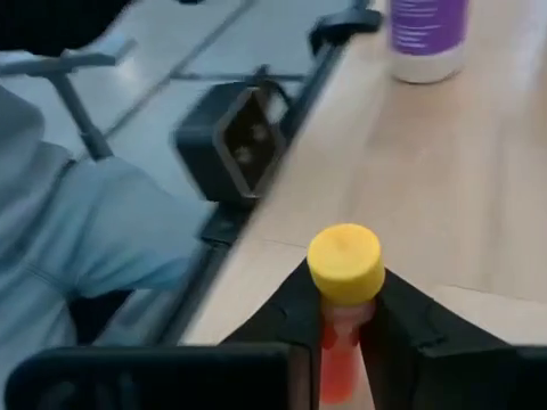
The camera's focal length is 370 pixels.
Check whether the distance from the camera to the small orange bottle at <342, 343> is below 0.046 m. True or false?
False
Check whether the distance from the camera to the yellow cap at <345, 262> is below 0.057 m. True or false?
False
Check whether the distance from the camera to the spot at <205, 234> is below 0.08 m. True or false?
False
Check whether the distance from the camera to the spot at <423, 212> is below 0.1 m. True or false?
False
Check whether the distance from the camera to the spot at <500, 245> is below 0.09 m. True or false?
False
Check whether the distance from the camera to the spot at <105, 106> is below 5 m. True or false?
True
